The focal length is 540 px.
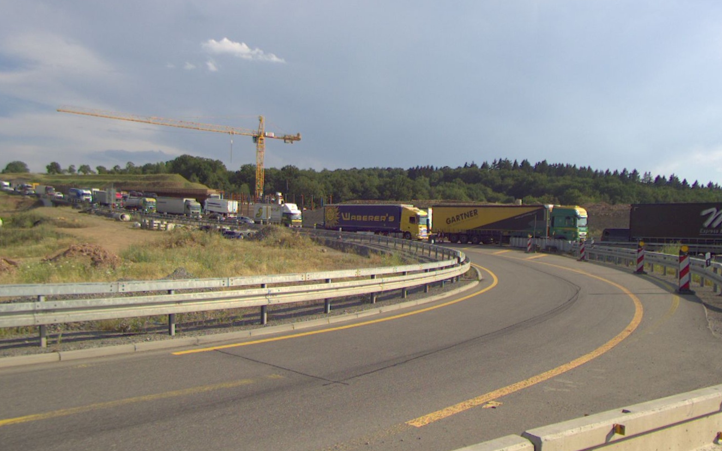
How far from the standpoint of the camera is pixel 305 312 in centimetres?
1134

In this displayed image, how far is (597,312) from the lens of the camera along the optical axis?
39.7 ft

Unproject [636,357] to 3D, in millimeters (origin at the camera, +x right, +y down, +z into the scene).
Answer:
(3680, 1702, 7316)

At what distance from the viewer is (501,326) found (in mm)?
9935

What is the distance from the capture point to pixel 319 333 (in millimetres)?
9044

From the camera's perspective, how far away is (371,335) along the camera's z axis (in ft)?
29.1

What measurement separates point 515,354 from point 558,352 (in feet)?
2.02

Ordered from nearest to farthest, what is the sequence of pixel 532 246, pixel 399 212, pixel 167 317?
pixel 167 317
pixel 532 246
pixel 399 212

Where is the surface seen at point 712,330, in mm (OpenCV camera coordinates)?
(6279, 1817, 9844)

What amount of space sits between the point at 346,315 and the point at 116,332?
14.7 feet

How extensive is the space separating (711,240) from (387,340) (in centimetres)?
3946

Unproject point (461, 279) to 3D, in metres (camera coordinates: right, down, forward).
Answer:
(3.69, 1.92, 19.90)

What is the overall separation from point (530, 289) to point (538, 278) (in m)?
4.62

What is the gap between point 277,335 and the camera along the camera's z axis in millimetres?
8743

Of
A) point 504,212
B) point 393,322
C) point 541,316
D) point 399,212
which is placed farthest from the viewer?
point 399,212

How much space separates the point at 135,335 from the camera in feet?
27.1

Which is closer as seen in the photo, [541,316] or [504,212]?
[541,316]

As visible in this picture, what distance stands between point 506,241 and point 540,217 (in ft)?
19.6

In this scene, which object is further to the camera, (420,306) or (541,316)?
(420,306)

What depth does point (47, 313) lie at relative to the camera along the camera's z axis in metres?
7.29

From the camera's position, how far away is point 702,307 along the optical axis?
43.9ft

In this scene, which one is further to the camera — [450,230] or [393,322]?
[450,230]

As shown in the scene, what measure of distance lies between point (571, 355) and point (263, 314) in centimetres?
601
